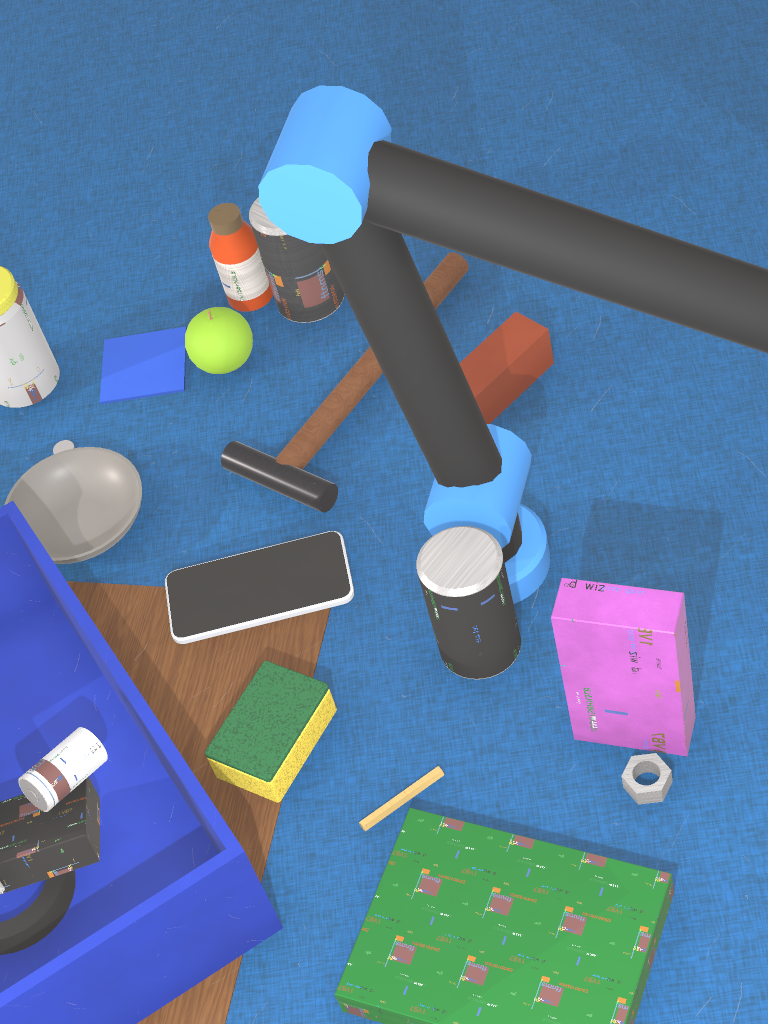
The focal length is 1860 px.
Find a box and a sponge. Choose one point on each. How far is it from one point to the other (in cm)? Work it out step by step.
Box: pixel (625, 665), depth ≈ 132.3 cm
Sponge: pixel (271, 731), depth ≈ 143.4 cm
Offset across the image ≈ 26.5 cm
Depth offset = 143.4 - 132.3 = 11.1 cm
Distance = √(offset across the image² + depth offset²) = √(26.5² + 11.1²) = 28.7 cm
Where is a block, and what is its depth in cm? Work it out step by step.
Pixel: (507, 364)
Opposite edges: (484, 340), (527, 387)
Span in pixels = √((527 - 484)² + (387 - 340)²) = 64 px
Actual span ≈ 5.8 cm
Depth = focal length · actual span / span in pixels = 1860 · 5.8 / 64 = 168.6 cm
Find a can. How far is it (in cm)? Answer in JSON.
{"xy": [295, 271], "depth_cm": 170.1}
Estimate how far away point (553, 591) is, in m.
1.517
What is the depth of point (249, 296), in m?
1.768
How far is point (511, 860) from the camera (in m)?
1.340
